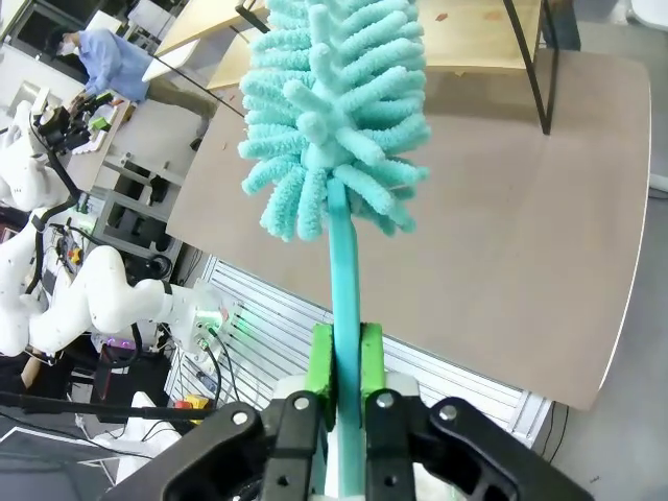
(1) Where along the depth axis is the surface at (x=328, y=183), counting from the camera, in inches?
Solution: About 4.9in.
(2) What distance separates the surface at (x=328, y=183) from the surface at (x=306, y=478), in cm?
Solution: ~9.0cm
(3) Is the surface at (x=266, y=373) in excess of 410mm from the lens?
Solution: Yes
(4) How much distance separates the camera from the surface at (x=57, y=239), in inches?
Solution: That's 92.5in.
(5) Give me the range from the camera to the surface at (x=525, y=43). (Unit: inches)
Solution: It's about 14.2in away.
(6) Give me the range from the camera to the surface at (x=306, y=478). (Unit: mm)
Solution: It's about 75mm away.
